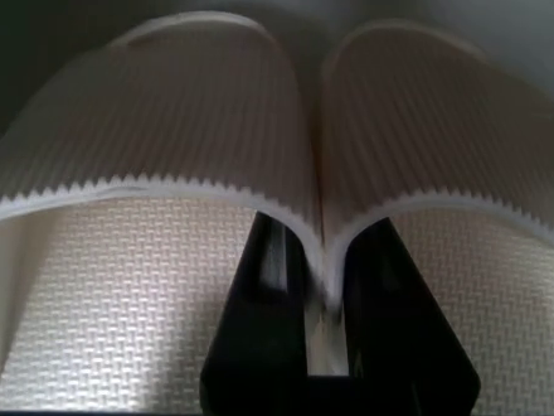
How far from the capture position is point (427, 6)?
0.25m

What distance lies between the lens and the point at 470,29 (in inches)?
9.44

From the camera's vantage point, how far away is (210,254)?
0.13 meters

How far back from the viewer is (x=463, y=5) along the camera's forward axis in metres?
0.25

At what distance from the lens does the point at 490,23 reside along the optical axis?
9.51 inches
